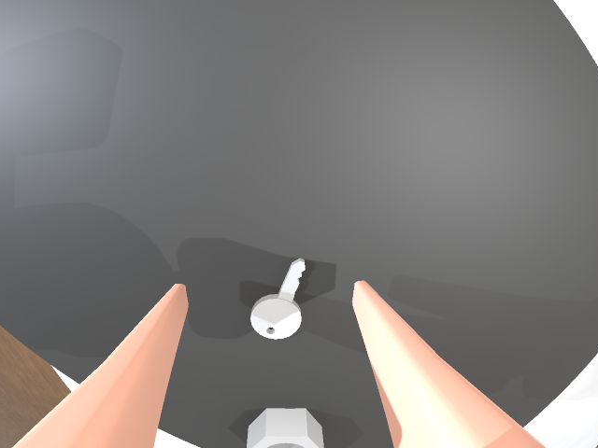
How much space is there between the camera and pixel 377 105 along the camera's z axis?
117 mm

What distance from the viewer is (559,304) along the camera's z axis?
6.21 inches

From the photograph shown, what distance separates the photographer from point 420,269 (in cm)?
14.1

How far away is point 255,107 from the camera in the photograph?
0.12 meters

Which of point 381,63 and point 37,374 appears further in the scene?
point 37,374

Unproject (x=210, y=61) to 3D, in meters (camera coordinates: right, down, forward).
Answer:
(-0.031, -0.060, 0.108)

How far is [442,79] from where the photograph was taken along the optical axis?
11.4cm

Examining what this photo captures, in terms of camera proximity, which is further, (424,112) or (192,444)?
(192,444)

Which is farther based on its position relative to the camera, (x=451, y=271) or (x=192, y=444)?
(x=192, y=444)

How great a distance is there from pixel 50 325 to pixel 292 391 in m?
0.14

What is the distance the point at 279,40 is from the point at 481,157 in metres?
0.09

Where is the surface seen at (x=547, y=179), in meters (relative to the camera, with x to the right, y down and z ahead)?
(0.122, -0.021, 0.130)

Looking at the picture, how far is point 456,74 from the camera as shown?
4.45 inches

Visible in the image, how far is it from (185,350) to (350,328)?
0.270 feet

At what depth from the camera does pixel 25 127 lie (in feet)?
0.35

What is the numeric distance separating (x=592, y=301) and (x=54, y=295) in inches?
13.11

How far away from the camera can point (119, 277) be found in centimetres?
13.5
